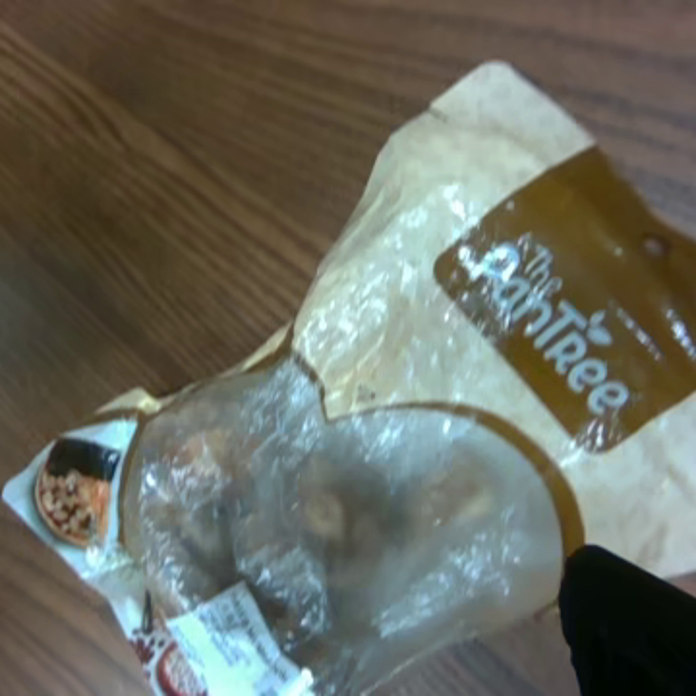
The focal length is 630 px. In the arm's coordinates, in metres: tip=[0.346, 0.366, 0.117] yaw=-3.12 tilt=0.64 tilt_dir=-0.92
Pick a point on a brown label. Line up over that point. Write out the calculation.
Brown label: pixel (617, 312)
Spot straight below the gripper: (393, 487)
Error right in the picture ≈ 0.059 m
Error up in the picture ≈ 0.050 m
Picture right, in the arm's axes = (cos(yaw), sin(yaw)) = (cos(-3.12), sin(-3.12)) = (-1.000, -0.022)
Picture up, in the arm's axes = (-sin(yaw), cos(yaw)) = (0.022, -1.000)
Move = error right × picture right + error up × picture up = 0.059 × (-1.000, -0.022) + 0.050 × (0.022, -1.000) = (-0.058, -0.051) m
Goal = tip + move = (0.346, 0.366) + (-0.058, -0.051) = (0.288, 0.315) m
Length of the move = √((-0.058)² + (-0.051)²) = 0.077 m
Lined up already (within 0.02 m)? 0.077 ≥ 0.02, so no
